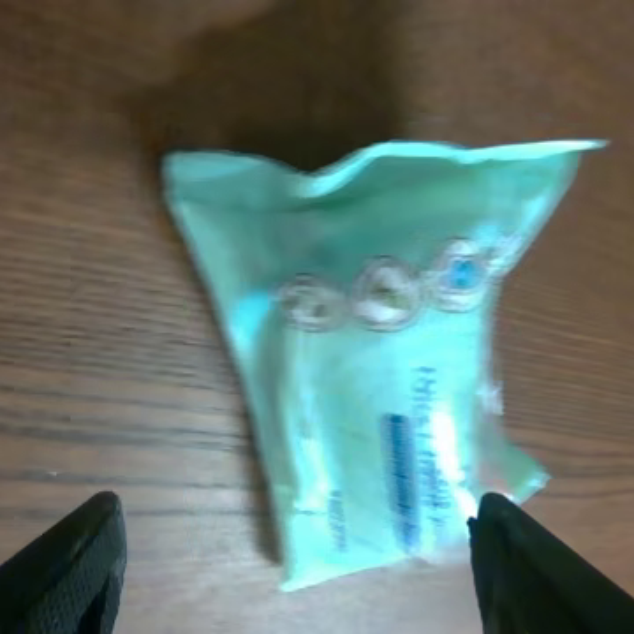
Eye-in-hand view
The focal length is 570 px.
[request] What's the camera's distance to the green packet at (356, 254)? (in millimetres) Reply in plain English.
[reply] The distance between the camera and the green packet at (356, 254) comes out to 119 mm.
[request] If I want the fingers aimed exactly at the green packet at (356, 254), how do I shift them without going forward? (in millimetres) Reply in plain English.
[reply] Along its own axes, the gripper should go toward the green packet at (356, 254) by 14 mm right and 33 mm up.
